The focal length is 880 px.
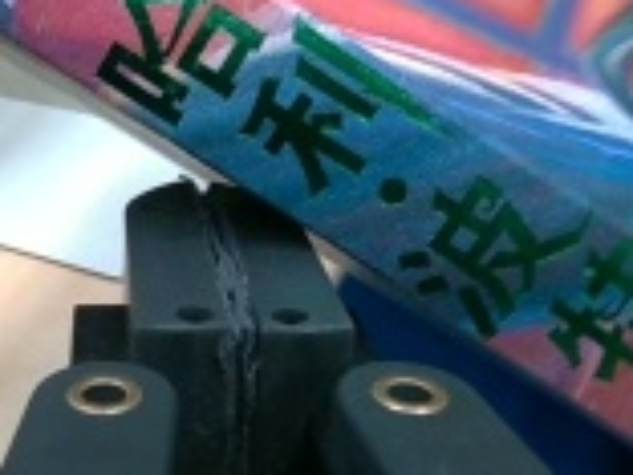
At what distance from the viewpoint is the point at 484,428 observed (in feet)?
0.249

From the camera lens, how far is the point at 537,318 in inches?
3.98

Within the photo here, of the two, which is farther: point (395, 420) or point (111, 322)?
point (111, 322)

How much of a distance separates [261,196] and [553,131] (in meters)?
0.032

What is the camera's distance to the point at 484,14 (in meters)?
0.102

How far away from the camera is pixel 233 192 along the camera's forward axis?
113 mm

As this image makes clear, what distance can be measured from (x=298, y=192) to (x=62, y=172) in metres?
0.267

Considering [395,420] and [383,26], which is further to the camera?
[383,26]

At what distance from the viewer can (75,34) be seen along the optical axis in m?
0.091

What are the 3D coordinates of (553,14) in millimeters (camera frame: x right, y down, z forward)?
(25, -24, 105)

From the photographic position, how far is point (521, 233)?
0.099m

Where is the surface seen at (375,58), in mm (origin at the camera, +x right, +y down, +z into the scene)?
(6, -18, 95)

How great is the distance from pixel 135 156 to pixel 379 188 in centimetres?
26.9

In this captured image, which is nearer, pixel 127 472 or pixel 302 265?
pixel 127 472

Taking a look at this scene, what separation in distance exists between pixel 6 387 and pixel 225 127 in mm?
202

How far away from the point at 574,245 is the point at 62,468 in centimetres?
6.0

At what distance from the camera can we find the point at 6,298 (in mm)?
295

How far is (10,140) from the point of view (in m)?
0.362

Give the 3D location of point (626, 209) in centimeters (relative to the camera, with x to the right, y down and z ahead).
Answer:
(3.2, -0.3, 10.1)

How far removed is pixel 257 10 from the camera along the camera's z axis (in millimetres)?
92

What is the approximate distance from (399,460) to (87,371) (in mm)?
27
